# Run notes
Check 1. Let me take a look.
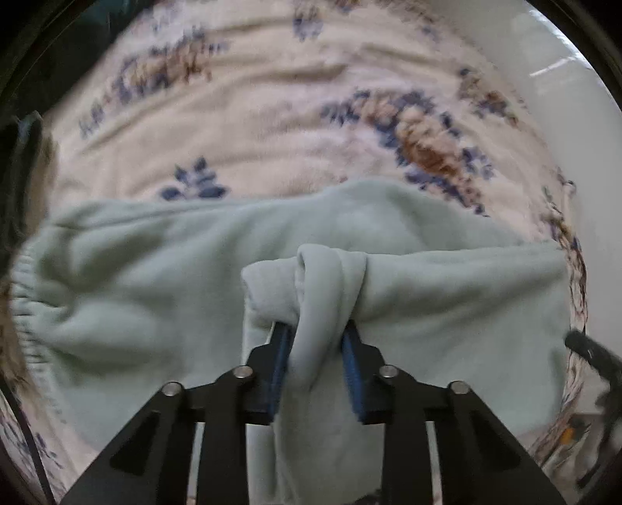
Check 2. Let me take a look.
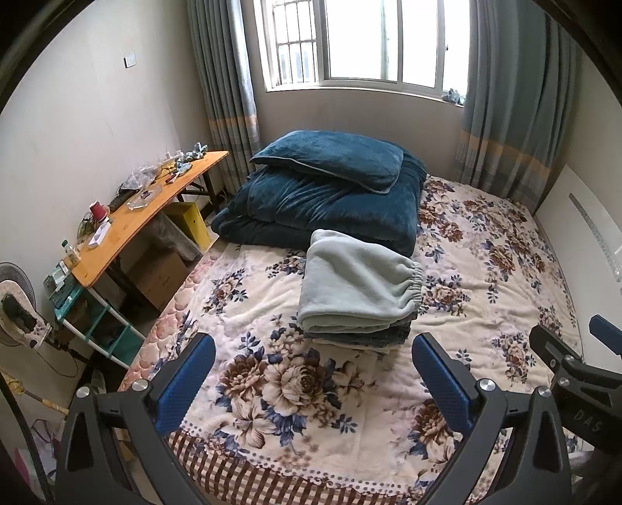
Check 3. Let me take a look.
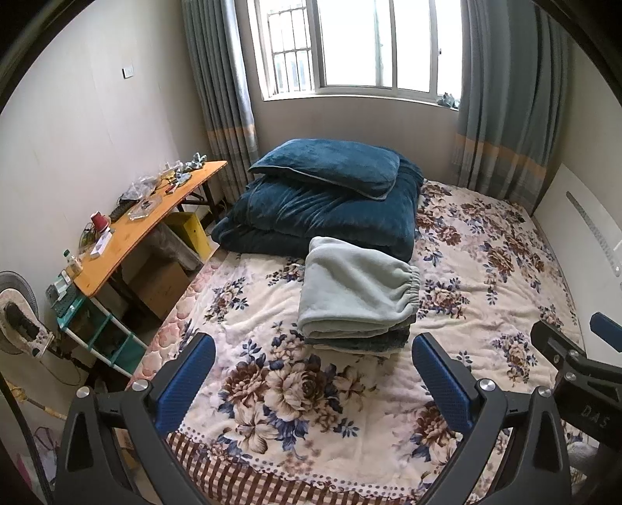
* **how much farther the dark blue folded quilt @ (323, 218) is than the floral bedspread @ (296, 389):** 28.9 centimeters
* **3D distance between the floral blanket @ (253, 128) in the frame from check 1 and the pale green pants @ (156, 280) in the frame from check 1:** 16.0 centimeters
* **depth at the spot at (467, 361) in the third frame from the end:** 12.9 centimeters
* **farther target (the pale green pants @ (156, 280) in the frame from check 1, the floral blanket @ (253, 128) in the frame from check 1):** The floral blanket
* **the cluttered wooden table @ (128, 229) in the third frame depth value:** 95.4 centimeters
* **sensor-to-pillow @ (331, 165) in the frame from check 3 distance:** 94.2 centimeters
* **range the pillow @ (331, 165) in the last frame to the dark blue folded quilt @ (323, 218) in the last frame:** 24.7 centimeters
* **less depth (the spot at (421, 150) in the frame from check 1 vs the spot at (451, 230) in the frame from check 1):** The spot at (451, 230) in the frame from check 1
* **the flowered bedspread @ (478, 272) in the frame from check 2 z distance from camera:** 81.9 centimeters
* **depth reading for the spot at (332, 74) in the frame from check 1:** 22.0 centimeters
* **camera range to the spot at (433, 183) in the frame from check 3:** 130.8 centimeters
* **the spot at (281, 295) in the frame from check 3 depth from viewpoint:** 84.5 centimeters
